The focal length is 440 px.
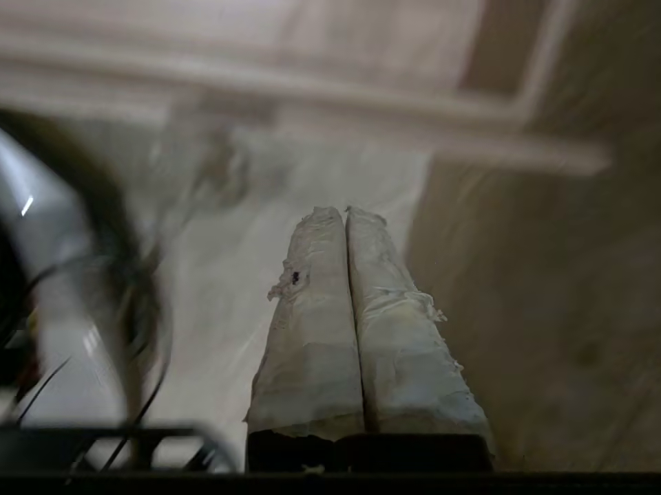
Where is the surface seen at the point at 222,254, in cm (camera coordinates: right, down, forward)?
(-19.8, 1.2, 79.9)

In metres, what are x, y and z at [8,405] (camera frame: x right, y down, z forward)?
(-0.481, 0.236, 0.632)

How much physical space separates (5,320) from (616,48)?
2.600ft

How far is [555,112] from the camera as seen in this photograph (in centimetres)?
50.3

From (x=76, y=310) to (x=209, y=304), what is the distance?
0.268 m

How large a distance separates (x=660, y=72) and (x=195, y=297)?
2.411ft

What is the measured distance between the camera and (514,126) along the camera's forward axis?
16.01 inches

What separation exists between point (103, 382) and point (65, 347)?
0.078 meters

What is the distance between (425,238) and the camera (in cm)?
82.8

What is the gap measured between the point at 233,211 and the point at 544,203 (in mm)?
477

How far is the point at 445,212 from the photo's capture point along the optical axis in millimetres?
768

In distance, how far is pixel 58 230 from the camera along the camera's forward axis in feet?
1.767

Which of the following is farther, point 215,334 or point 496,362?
point 215,334

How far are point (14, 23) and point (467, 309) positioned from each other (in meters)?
0.653

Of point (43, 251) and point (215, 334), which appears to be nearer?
point (43, 251)

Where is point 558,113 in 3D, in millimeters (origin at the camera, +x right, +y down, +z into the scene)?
(249, -148, 503)

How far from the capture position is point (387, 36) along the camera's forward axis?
447 mm

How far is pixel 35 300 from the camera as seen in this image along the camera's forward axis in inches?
22.97

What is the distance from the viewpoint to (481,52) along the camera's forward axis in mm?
449

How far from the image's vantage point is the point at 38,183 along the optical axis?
47.2 cm

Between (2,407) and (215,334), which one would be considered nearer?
(2,407)
